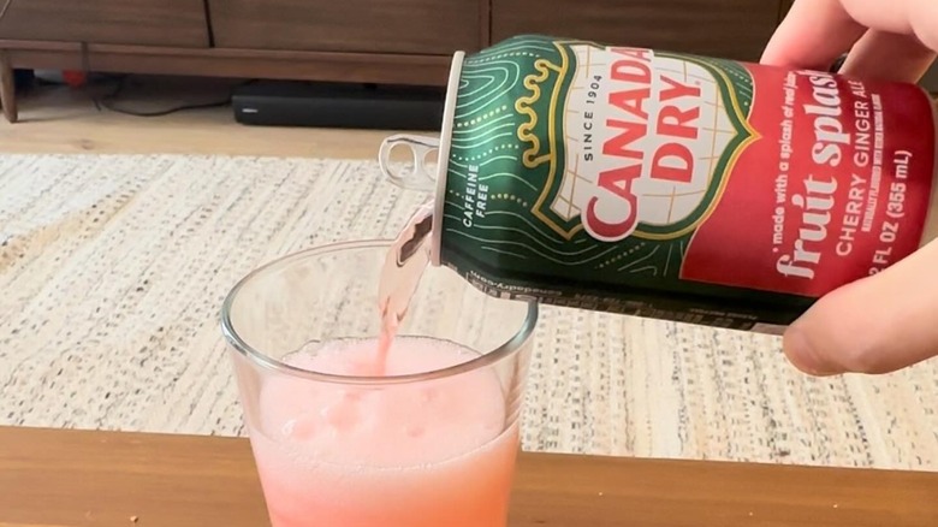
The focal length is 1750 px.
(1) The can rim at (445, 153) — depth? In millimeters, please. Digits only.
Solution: 442
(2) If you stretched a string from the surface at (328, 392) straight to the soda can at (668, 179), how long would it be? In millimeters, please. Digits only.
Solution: 98
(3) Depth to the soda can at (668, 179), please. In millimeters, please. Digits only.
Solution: 431
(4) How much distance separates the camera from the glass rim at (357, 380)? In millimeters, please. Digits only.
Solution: 409
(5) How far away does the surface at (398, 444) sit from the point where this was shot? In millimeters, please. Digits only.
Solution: 425
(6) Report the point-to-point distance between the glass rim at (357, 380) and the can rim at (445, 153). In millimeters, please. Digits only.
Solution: 68
